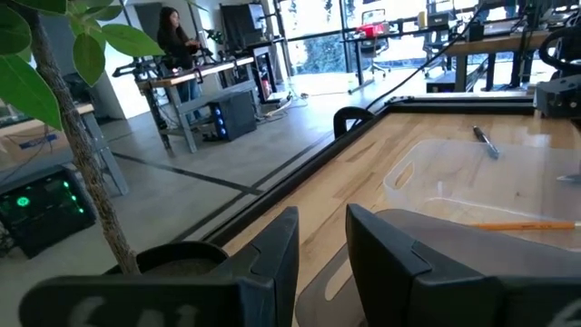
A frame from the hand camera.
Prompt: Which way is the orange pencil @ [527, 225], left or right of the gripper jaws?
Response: right

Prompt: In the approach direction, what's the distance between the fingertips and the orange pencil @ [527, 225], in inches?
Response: 7.2 in

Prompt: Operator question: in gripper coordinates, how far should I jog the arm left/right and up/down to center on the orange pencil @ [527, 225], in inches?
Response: right by 9.7 in / down by 4.5 in

